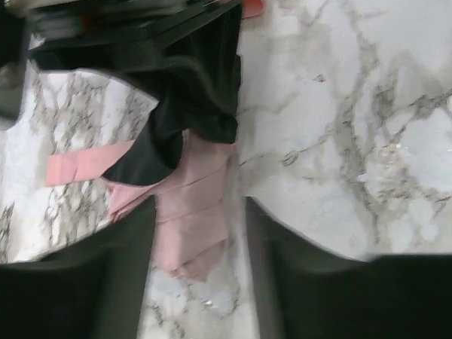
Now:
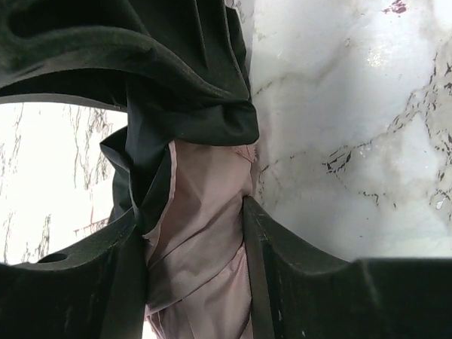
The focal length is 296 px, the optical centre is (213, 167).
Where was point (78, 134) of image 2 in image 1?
[56, 132]
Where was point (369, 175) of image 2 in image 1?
[307, 167]
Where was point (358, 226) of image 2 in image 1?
[302, 196]
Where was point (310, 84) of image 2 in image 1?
[272, 114]
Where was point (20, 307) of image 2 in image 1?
on the gripper
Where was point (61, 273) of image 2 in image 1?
on the gripper
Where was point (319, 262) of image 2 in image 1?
on the gripper
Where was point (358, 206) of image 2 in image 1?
[301, 184]
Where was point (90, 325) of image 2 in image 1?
on the gripper
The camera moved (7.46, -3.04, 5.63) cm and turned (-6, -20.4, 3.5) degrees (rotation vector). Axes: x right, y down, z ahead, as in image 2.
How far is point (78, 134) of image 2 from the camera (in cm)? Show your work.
Same point in image 1: (56, 132)
Lens distortion: small
With the camera's turn undone = (56, 132) rotated by (6, 20.4, -3.5) degrees = (170, 111)
Disparity in x = 170 - 78 = 92 px
Pixels from centre = 170 - 213 = -43 px
Depth = (focal length * move right - pixels from centre * move ahead) / disparity = (296 * 7.46 - (-43) * 5.63) / 92 = (2208.16 - (-242.09)) / 92 = 2450.25 / 92 = 26.6 cm
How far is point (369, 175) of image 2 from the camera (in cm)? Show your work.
Same point in image 1: (307, 167)
Lens distortion: small
With the camera's turn undone = (307, 167) rotated by (6, 20.4, -3.5) degrees = (444, 122)
Disparity in x = 444 - 369 = 75 px
Pixels from centre = 444 - 213 = 231 px
Depth = (focal length * move right - pixels from centre * move ahead) / disparity = (296 * 7.46 - 231 * 5.63) / 75 = (2208.16 - 1300.53) / 75 = 907.63 / 75 = 12.1 cm
